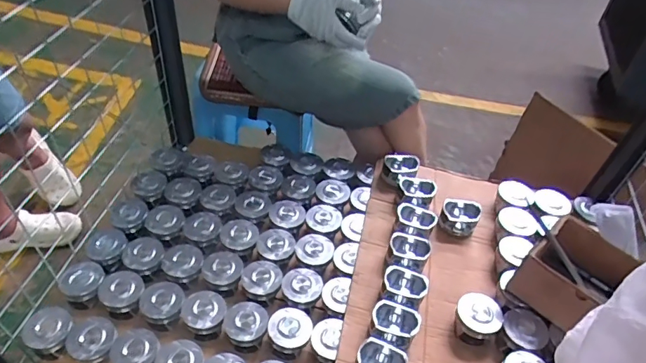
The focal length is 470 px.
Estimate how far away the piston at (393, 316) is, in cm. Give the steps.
Endpoints: (372, 310), (420, 328)
True span: about 8.7 cm
Apparent span = sqrt((420 - 372)^2 + (328 - 310)^2) = 51 px
Depth = focal length * true span / apparent span = 470 * 8.7 / 51 = 80.2 cm
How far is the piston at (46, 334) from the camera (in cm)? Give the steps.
Endpoints: (64, 308), (32, 350)
True span: about 8.9 cm
Apparent span = sqrt((64 - 32)^2 + (350 - 308)^2) = 53 px
Depth = focal length * true span / apparent span = 470 * 8.9 / 53 = 78.9 cm
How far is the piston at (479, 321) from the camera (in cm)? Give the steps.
Endpoints: (477, 292), (477, 344)
True span: about 9.0 cm
Apparent span = 344 - 292 = 52 px
Depth = focal length * true span / apparent span = 470 * 9.0 / 52 = 81.3 cm
